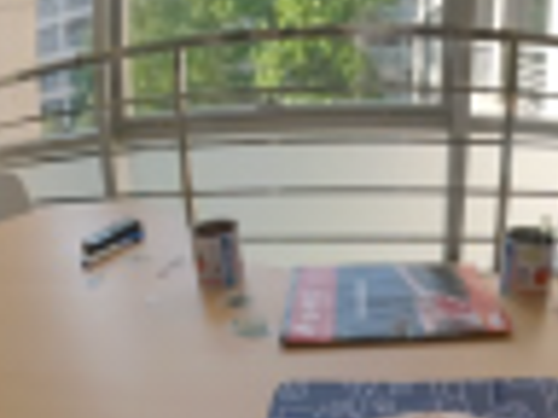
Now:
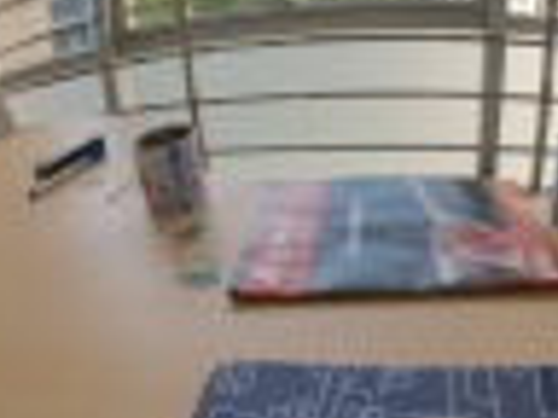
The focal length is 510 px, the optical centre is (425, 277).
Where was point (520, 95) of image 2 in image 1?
[481, 189]
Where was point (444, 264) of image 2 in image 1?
[426, 321]
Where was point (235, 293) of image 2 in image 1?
[284, 340]
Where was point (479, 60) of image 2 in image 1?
[444, 158]
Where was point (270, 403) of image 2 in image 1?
[320, 404]
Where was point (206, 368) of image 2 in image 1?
[271, 387]
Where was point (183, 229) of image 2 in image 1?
[232, 298]
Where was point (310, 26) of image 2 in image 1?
[294, 126]
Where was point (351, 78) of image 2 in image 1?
[330, 175]
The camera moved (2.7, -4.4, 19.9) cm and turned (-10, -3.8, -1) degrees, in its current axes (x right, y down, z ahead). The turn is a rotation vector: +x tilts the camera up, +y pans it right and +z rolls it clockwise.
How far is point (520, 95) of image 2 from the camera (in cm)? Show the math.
Same point in image 1: (481, 189)
Lens distortion: too large to triangulate
Depth by eye ≈ 175.6 cm
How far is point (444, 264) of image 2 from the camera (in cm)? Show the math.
Same point in image 1: (426, 321)
Lens distortion: small
Without the rotation = (426, 321) rotated by (10, 3.8, 1) degrees = (460, 232)
Parallax in y = 232 − 264 = -32 px
Pixels from centre = 232 − 277 = -45 px
Depth = (focal length × move down − pixels from centre × move ahead) ÷ parallax = (510 × (-4.4) − (-45) × 19.9) ÷ (-32) = (-2244 − (-895.5)) ÷ (-32) = -1348.5 ÷ (-32) = 42.1 cm
